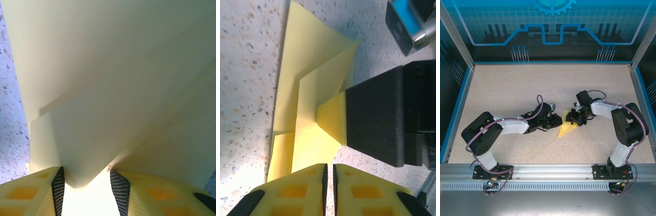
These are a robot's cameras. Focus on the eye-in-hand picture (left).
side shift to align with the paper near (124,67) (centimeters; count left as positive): -1.1
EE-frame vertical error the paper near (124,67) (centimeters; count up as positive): +5.8
